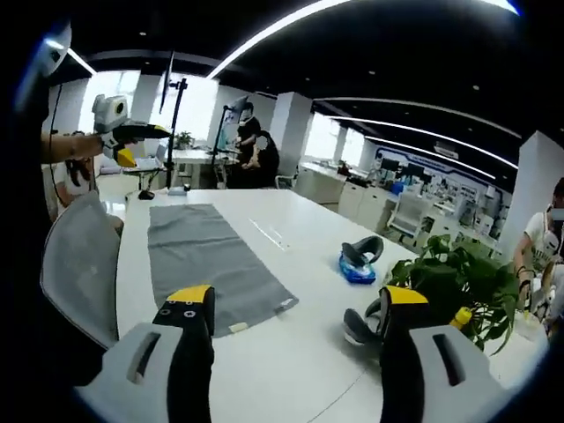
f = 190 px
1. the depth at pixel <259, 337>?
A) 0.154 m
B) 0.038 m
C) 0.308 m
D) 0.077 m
C
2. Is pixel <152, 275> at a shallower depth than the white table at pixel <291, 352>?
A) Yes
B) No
B
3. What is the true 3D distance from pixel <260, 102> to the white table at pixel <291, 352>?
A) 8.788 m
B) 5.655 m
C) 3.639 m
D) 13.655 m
B
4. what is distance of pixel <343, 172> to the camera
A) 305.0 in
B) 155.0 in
B
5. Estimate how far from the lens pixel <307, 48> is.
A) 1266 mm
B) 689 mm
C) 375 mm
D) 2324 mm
D
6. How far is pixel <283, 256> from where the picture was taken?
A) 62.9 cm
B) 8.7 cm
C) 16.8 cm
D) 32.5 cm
A
